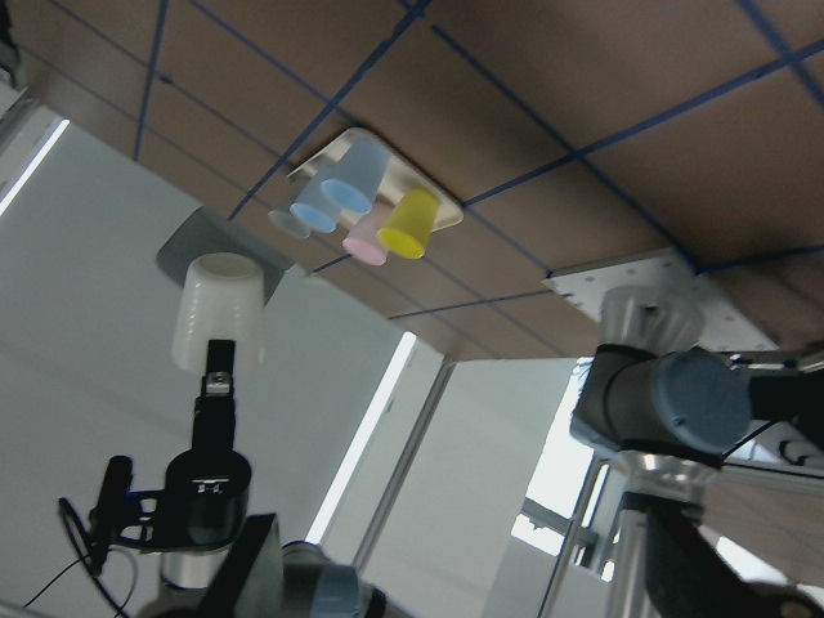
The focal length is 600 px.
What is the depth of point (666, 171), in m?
0.65
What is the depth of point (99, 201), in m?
2.38
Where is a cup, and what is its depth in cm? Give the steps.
Location: (355, 177)
Endpoints: (339, 205), (381, 146)
Size in the image = √((381 − 339)² + (205 − 146)²) = 72 px
Actual size ≈ 10.6 cm
Depth = focal length × actual size / size in the image = 600 × 10.6 / 72 = 88.3 cm
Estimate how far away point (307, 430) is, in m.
2.62
